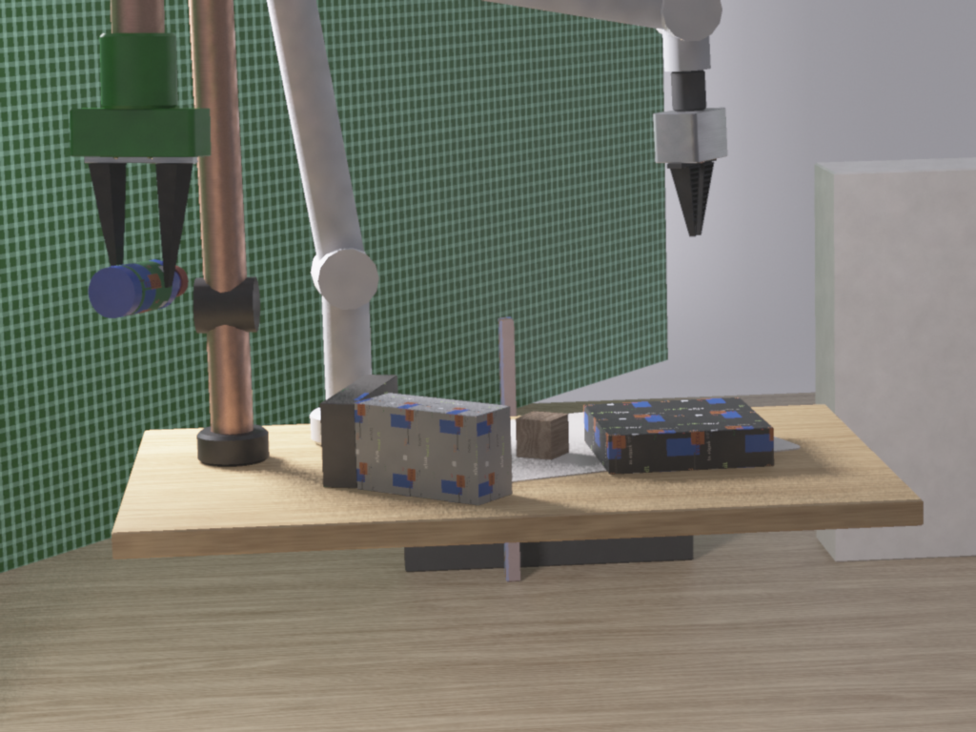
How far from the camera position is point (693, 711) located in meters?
4.697

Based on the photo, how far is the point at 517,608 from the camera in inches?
212.98

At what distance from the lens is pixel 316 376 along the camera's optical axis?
673.1cm

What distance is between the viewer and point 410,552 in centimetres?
571.4

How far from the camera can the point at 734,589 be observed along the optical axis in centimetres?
551.2

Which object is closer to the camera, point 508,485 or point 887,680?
point 508,485

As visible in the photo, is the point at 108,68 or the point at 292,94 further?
the point at 292,94

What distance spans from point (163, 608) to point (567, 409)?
2.246 meters

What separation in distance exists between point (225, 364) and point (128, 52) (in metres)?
0.658

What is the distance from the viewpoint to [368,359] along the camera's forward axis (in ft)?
9.978

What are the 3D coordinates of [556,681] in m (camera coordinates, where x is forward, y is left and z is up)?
(4.902, -0.128, -0.591)

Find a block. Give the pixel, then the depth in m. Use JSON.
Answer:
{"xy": [542, 435], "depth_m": 2.926}

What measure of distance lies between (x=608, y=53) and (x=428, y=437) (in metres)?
5.184

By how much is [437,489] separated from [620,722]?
6.496 ft

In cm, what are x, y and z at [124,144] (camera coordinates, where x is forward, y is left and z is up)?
(236.6, 32.9, 20.1)

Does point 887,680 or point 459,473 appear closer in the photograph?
point 459,473

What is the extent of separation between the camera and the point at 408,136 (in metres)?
6.988

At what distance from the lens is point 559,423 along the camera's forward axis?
9.636 ft
